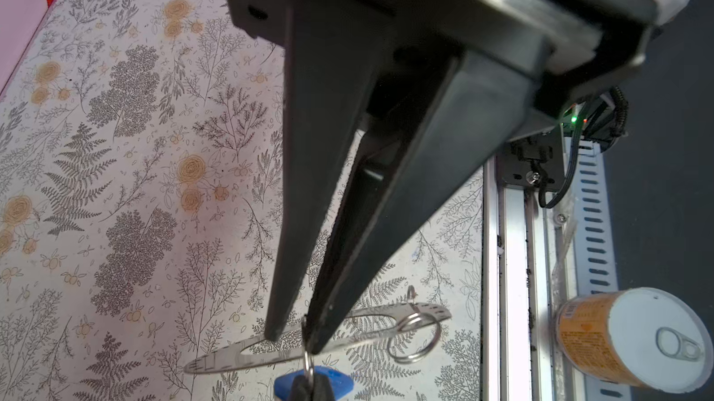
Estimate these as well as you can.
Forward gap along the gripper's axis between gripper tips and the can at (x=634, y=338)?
approx. 11.4 cm
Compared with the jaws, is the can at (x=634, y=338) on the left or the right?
right
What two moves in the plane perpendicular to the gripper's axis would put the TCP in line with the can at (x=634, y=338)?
26.7 cm to the right, 10.4 cm down
